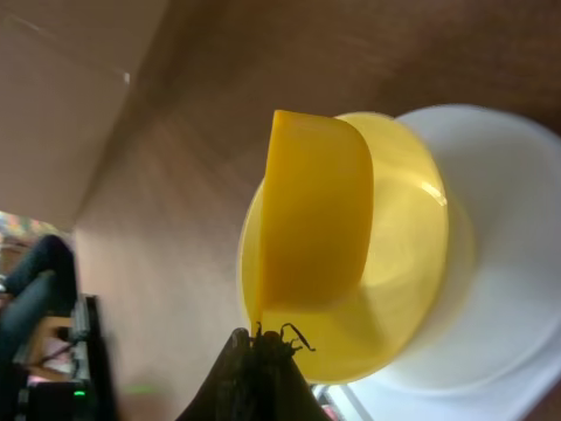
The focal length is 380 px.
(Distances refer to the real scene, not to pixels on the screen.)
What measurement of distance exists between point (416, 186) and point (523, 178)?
4.3 centimetres

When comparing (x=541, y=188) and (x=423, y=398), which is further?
(x=423, y=398)

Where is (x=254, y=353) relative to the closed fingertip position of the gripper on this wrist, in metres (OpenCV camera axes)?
(0.000, -0.005, -0.015)

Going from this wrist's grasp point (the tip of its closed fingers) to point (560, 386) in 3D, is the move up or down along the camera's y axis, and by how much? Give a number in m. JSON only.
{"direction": "down", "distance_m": 0.039}

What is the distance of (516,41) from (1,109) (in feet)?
2.865

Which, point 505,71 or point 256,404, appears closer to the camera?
point 256,404

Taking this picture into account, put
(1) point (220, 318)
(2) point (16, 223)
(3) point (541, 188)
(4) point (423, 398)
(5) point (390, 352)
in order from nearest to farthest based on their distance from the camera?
(5) point (390, 352)
(3) point (541, 188)
(4) point (423, 398)
(1) point (220, 318)
(2) point (16, 223)

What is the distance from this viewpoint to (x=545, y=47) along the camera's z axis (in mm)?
205

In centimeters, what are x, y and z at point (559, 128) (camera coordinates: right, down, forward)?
(13.5, -4.0, 19.0)

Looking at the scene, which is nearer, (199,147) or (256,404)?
(256,404)

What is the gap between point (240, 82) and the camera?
44.7cm

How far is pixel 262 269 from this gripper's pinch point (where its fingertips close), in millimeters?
20

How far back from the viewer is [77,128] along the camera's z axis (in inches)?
32.18

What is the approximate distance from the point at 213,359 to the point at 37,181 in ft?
2.381

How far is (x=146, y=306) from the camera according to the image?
477 mm

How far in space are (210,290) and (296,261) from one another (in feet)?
0.977

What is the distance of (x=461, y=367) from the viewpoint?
160 millimetres

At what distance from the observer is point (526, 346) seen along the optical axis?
14.7cm

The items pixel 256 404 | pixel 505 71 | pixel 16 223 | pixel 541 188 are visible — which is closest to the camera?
pixel 256 404

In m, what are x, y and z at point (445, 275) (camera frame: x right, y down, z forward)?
(0.054, 0.021, 0.128)

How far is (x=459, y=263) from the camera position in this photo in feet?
0.501

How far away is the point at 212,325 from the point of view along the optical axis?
0.361 m

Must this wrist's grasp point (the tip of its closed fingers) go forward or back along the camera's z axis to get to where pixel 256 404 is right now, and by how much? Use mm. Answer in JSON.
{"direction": "back", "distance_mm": 26}

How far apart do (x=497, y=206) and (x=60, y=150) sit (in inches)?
35.19

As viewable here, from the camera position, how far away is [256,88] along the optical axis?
41.5cm

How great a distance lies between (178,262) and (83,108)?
1.811 ft

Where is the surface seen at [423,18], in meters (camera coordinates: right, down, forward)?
(0.100, -0.135, 0.270)
